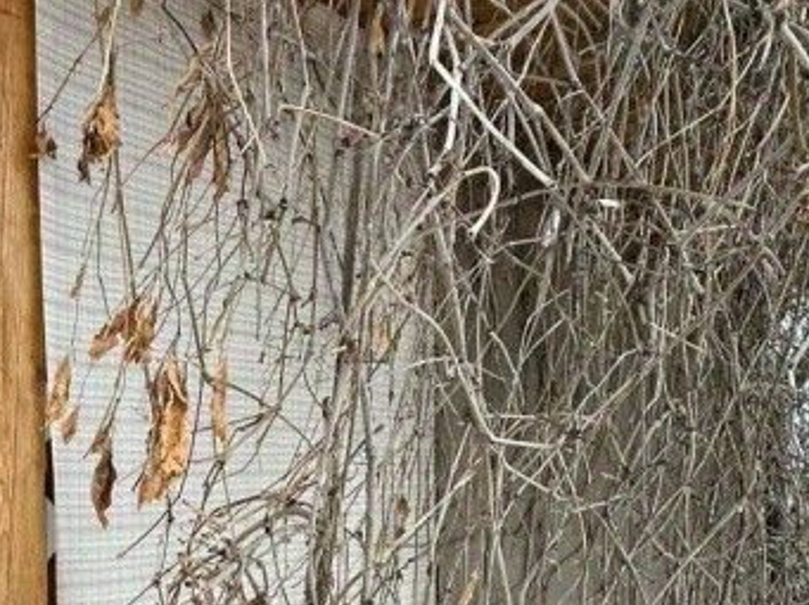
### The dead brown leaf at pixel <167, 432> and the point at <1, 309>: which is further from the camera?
the point at <1, 309>

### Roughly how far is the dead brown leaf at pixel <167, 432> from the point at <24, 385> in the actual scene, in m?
0.51 meters

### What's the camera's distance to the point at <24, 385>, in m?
1.62 meters

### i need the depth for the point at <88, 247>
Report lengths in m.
1.69 meters

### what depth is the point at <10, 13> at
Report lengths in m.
1.65 meters

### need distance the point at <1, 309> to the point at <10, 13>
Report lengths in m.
0.41 meters

